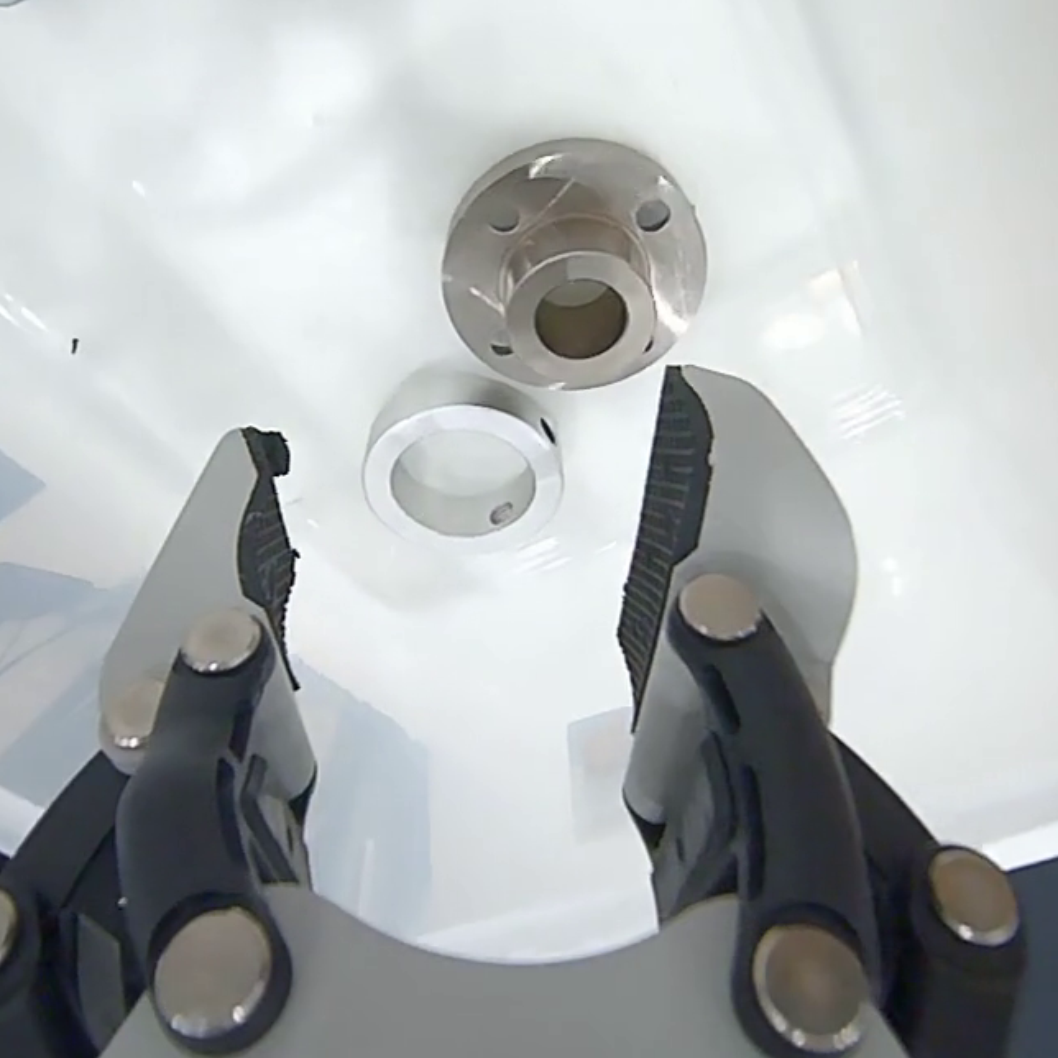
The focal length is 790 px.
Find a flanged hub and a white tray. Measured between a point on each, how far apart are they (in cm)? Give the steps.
Flanged hub: at (574, 265), depth ≈ 15.0 cm
White tray: at (991, 92), depth ≈ 14.9 cm
Offset in the image plane ≈ 9.0 cm
Depth offset = 15.0 - 14.9 = 0.1 cm
Straight-line distance = √(offset in the image plane² + depth offset²) = √(9.0² + 0.1²) = 9.0 cm
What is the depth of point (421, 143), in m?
0.16
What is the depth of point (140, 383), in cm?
19.5
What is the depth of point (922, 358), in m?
0.19
